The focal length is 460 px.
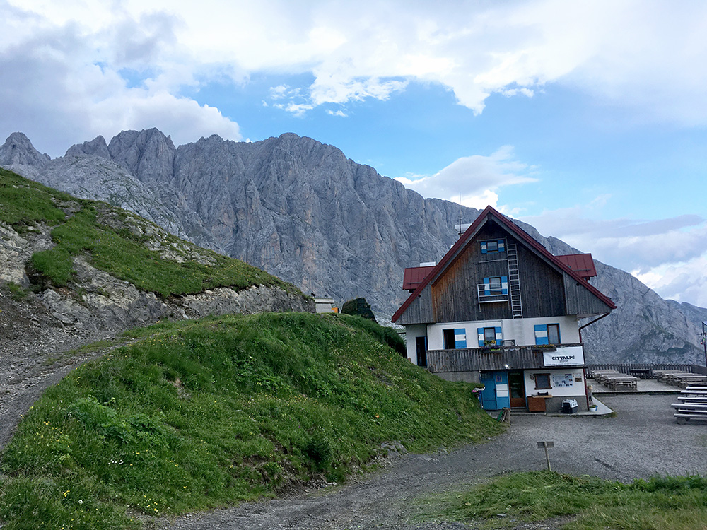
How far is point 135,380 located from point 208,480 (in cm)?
448

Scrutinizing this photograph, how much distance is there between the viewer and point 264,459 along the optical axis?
1460 centimetres

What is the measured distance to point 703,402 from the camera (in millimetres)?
30203

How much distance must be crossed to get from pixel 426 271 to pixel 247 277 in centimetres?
1888

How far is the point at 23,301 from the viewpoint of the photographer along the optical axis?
873 inches

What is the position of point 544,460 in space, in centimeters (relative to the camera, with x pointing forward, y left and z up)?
(2061, -854, -873)

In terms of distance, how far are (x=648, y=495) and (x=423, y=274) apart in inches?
1518

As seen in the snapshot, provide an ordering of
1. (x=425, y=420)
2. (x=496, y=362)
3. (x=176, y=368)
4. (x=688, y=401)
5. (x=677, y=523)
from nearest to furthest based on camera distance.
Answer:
(x=677, y=523)
(x=176, y=368)
(x=425, y=420)
(x=688, y=401)
(x=496, y=362)

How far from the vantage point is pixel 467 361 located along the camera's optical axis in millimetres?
37719

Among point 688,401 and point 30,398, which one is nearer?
point 30,398

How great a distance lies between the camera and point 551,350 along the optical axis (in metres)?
36.9

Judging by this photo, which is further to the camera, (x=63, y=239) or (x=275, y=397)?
(x=63, y=239)

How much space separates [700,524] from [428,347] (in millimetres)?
33030

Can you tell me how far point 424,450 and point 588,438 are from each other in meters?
10.9

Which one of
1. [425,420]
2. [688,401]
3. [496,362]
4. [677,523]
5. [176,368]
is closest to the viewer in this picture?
[677,523]

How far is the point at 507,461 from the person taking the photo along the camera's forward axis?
2072cm

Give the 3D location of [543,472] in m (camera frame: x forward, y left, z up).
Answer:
(15.61, -6.42, -7.02)

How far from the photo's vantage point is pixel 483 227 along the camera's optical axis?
133 ft

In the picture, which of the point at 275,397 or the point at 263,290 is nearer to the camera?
the point at 275,397

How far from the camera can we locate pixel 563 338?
38156 mm

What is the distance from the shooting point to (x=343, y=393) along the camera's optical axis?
23.3m

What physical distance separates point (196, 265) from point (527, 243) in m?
27.2

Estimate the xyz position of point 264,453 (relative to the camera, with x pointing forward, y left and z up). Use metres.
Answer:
(14.70, 2.82, -6.00)
